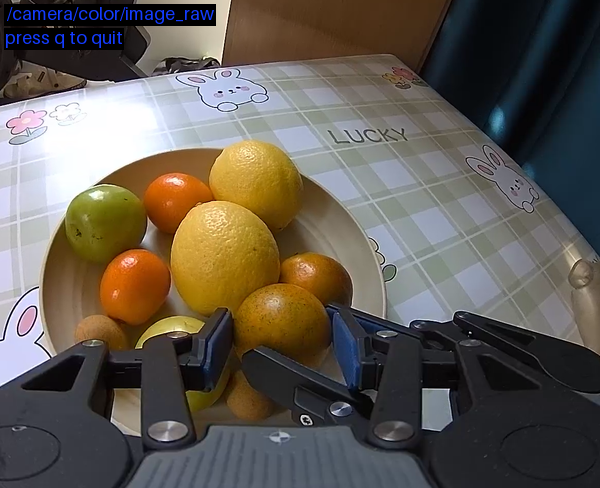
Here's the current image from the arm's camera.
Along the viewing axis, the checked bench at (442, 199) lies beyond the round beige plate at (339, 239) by 3 in.
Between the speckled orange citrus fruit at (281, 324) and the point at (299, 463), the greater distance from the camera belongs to the speckled orange citrus fruit at (281, 324).
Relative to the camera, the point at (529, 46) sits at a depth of 16 in.
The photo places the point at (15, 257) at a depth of 7 in.
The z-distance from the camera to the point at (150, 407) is 3 in.
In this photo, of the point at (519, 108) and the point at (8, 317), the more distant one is the point at (519, 108).
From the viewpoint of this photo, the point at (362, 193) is 12 in away.
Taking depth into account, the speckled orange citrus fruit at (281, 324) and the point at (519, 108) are 19 in apart.
